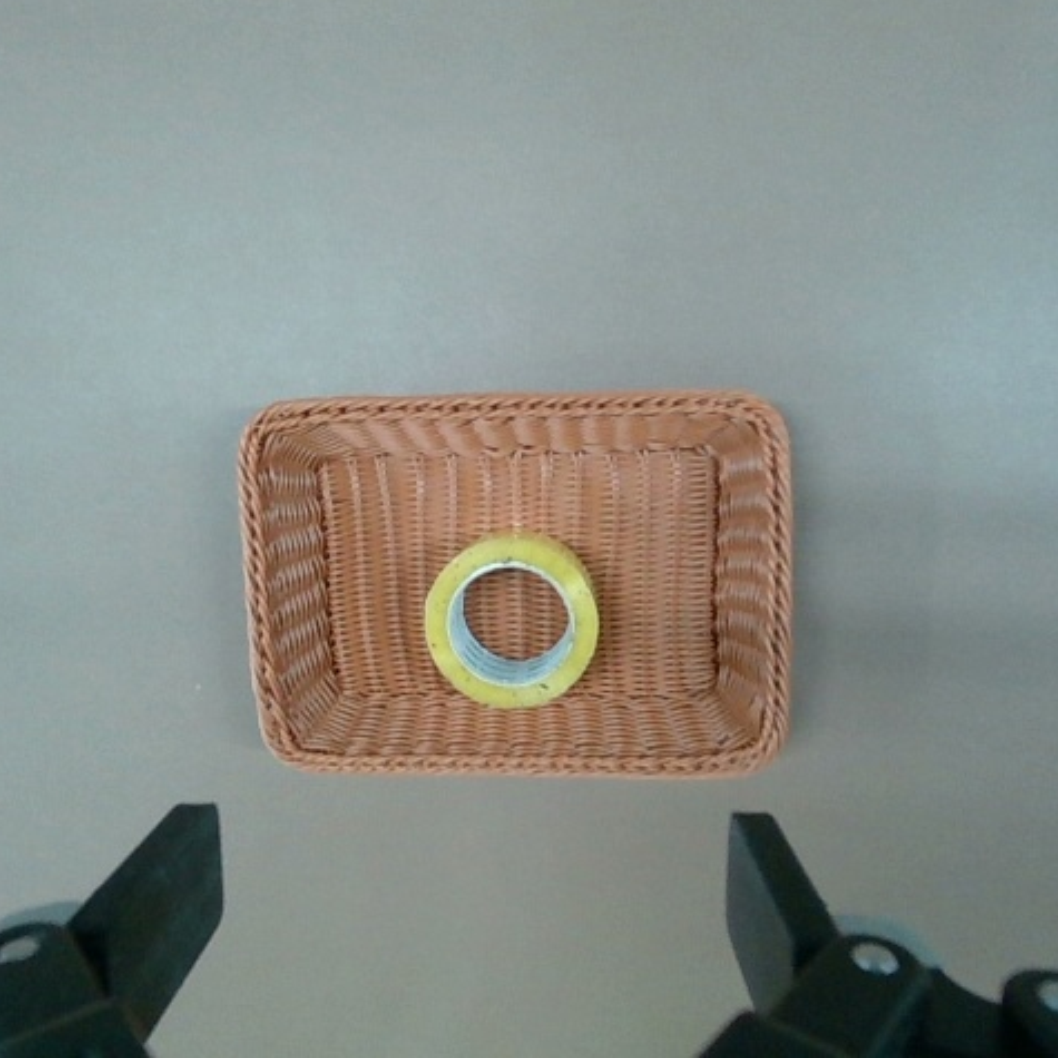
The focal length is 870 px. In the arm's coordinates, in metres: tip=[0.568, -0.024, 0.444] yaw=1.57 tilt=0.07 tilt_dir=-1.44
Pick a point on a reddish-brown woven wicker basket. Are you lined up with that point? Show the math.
Reddish-brown woven wicker basket: pixel (747, 573)
Spot straight below the gripper: (555, 570)
Error right in the picture ≈ 0.124 m
Error up in the picture ≈ -0.005 m
Picture right, in the arm's axes = (cos(yaw), sin(yaw)) = (cos(1.57), sin(1.57)) = (0.001, 1.000)
Picture up, in the arm's axes = (-sin(yaw), cos(yaw)) = (-1.000, 0.001)
Move = error right · picture right + error up · picture up = 0.124 · (0.001, 1.000) + (-0.005) · (-1.000, 0.001) = (0.005, 0.124) m
New position = tip + move = (0.568, -0.024) + (0.005, 0.124) = (0.573, 0.100) m
Distance to move = √(0.005² + 0.124²) = 0.124 m
Lined up (within 0.02 m)? 0.124 ≥ 0.02, so no
